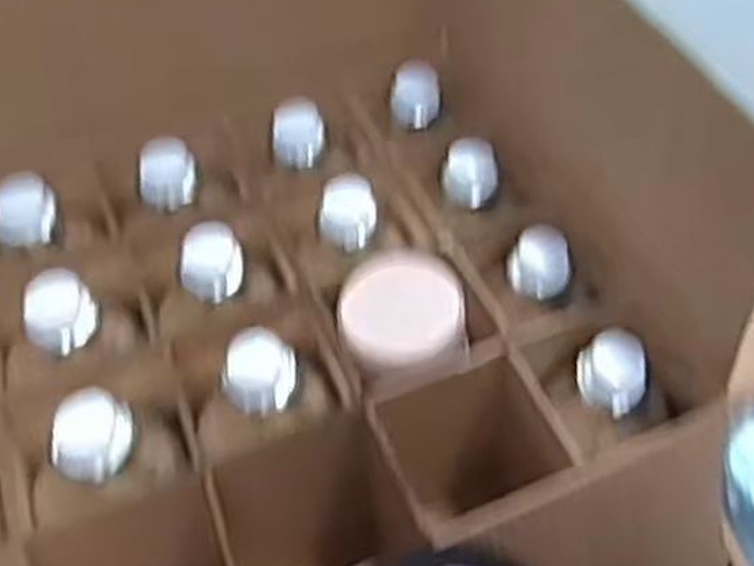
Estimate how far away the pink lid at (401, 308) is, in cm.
72.4
